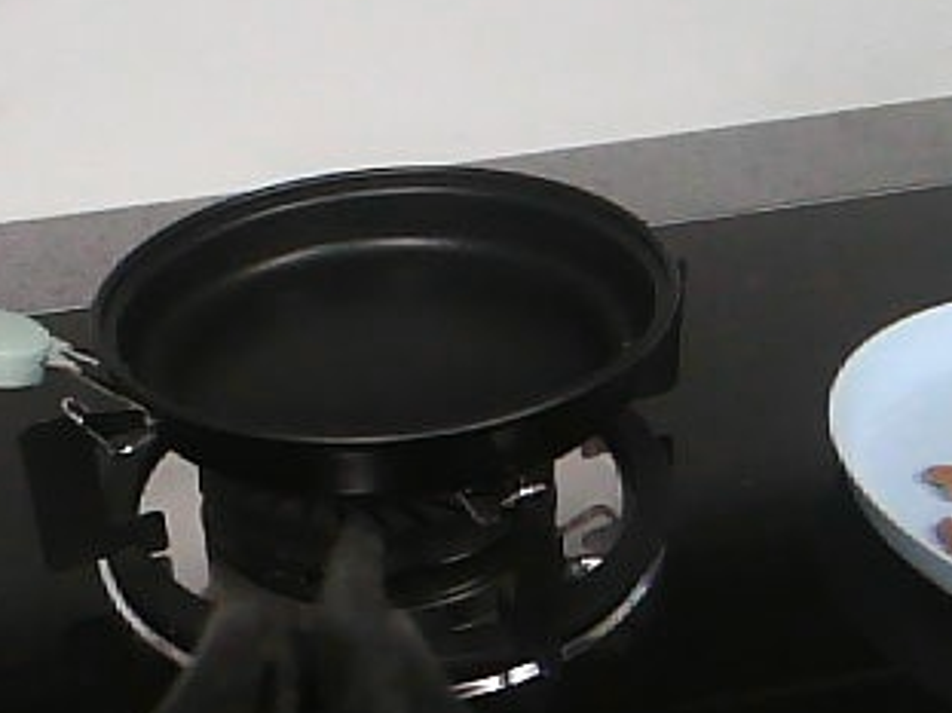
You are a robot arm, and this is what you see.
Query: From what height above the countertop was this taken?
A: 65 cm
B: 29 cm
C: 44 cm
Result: B
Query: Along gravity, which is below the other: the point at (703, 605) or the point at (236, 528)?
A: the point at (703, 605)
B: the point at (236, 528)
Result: A
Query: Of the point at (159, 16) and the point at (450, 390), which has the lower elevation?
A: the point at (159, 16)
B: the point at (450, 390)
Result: B
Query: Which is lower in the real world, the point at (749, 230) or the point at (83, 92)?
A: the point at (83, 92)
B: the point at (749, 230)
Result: B
